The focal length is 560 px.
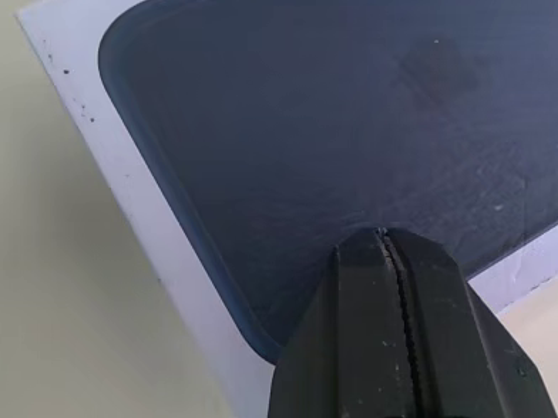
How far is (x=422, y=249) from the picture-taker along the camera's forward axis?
8.1cm

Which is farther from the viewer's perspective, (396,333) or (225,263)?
(225,263)

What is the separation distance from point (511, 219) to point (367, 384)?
0.186 feet

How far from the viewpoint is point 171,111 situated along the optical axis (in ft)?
0.33

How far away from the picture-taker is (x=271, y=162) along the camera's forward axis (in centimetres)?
10.1

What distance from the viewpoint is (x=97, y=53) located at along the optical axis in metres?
0.10

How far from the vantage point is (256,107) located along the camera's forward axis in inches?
4.04

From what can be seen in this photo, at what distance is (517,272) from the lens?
0.10 m

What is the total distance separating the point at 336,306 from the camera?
70 millimetres

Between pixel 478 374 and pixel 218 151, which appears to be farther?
pixel 218 151

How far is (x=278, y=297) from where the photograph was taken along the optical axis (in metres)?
0.10

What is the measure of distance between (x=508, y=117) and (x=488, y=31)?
18mm

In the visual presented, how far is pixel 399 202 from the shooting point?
0.10 m

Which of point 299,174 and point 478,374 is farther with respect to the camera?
point 299,174

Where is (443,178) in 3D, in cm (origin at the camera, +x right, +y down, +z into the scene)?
(3.1, -0.6, 10.3)

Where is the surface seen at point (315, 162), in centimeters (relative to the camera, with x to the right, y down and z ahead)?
(0.7, -0.8, 10.2)

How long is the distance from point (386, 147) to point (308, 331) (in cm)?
4.5

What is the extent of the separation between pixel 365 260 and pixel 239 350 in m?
0.03

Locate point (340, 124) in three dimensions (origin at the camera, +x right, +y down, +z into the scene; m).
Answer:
(0.012, -0.016, 0.103)

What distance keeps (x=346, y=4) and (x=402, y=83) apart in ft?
0.06

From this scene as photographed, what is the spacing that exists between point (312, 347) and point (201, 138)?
47 mm
